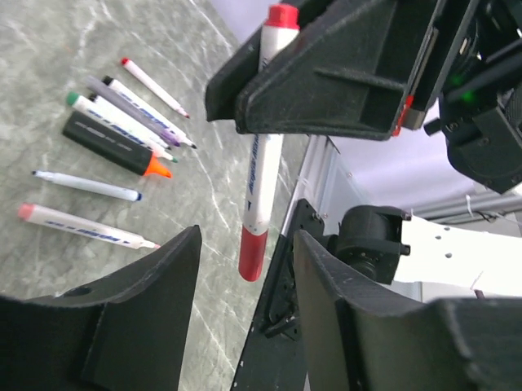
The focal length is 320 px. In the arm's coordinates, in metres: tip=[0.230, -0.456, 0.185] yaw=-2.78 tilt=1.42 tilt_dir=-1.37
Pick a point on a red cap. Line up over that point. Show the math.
Red cap: pixel (283, 15)
Where the gripper would land: (247, 235)
Error right in the image ≈ -0.043 m (as if seen from straight overhead; perspective puts the point's pixel right of the landing spot)
Error up in the image ≈ 0.057 m
Image right, in the arm's axes = (cos(yaw), sin(yaw)) = (cos(-2.78), sin(-2.78)) = (-0.935, -0.354)
Image up, in the arm's axes = (-sin(yaw), cos(yaw)) = (0.354, -0.935)
Move = error right · image right + error up · image up = -0.043 · (-0.935, -0.354) + 0.057 · (0.354, -0.935) = (0.060, -0.038) m
Goal = tip + move = (0.230, -0.456) + (0.060, -0.038) = (0.290, -0.494) m
Length of the move = √(0.060² + (-0.038)²) = 0.071 m
Already lined up (within 0.02 m)? 0.071 ≥ 0.02, so no
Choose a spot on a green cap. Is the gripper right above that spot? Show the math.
Green cap: pixel (73, 97)
Where the gripper would land: (247, 235)
Error right in the image ≈ -0.060 m
Error up in the image ≈ 0.143 m
Image right, in the arm's axes = (cos(yaw), sin(yaw)) = (cos(-2.78), sin(-2.78)) = (-0.935, -0.354)
Image up, in the arm's axes = (-sin(yaw), cos(yaw)) = (0.354, -0.935)
Move = error right · image right + error up · image up = -0.060 · (-0.935, -0.354) + 0.143 · (0.354, -0.935) = (0.107, -0.112) m
Goal = tip + move = (0.230, -0.456) + (0.107, -0.112) = (0.337, -0.568) m
Length of the move = √(0.107² + (-0.112)²) = 0.155 m
Lined up (within 0.02 m)? 0.155 ≥ 0.02, so no
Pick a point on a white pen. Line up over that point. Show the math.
White pen: pixel (57, 178)
Where the gripper would land: (247, 235)
Error right in the image ≈ -0.050 m
Error up in the image ≈ 0.069 m
Image right, in the arm's axes = (cos(yaw), sin(yaw)) = (cos(-2.78), sin(-2.78)) = (-0.935, -0.354)
Image up, in the arm's axes = (-sin(yaw), cos(yaw)) = (0.354, -0.935)
Move = error right · image right + error up · image up = -0.050 · (-0.935, -0.354) + 0.069 · (0.354, -0.935) = (0.071, -0.047) m
Goal = tip + move = (0.230, -0.456) + (0.071, -0.047) = (0.301, -0.503) m
Length of the move = √(0.071² + (-0.047)²) = 0.085 m
Already lined up (within 0.02 m)? 0.085 ≥ 0.02, so no
